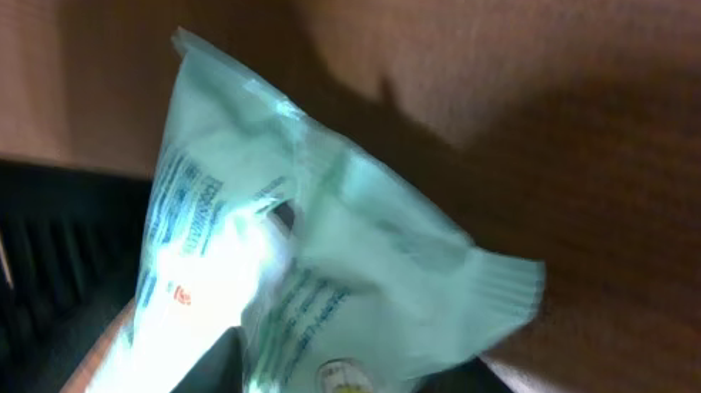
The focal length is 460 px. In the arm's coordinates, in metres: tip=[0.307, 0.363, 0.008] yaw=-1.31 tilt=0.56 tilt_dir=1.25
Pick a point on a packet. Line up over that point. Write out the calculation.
Packet: pixel (301, 249)
Where the gripper would land: (322, 362)
Gap right in the picture: about -0.002 m
Gap up in the picture: about 0.024 m
Picture right, in the arm's axes = (cos(yaw), sin(yaw)) = (cos(-1.31), sin(-1.31)) = (0.258, -0.966)
Picture up, in the arm's axes = (-sin(yaw), cos(yaw)) = (0.966, 0.258)
Move = gap right * picture right + gap up * picture up = -0.002 * (0.258, -0.966) + 0.024 * (0.966, 0.258) = (0.023, 0.008) m
Target = tip + move = (0.307, 0.363) + (0.023, 0.008) = (0.330, 0.371) m
Distance to move = sqrt(0.023^2 + 0.008^2) = 0.024 m
Lined up already (within 0.02 m)? 0.024 >= 0.02, so no
